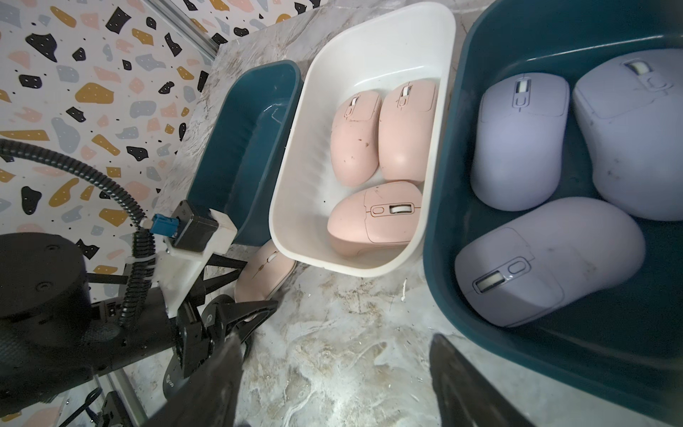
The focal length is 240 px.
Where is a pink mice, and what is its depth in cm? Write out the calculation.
Pixel: (373, 220)
Endpoints: (369, 188), (381, 247)
Apparent size = √((381 - 369)² + (247 - 188)²) = 60 px
Real size ≈ 5.4 cm
Depth = focal length · real size / apparent size = 240 · 5.4 / 60 = 21.6 cm
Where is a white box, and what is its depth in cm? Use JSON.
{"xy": [395, 49], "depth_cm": 26.6}
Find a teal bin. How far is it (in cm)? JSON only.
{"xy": [608, 344], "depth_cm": 14.9}
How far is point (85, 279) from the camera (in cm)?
15.3
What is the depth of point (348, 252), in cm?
24.4
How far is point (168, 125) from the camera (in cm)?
62.5
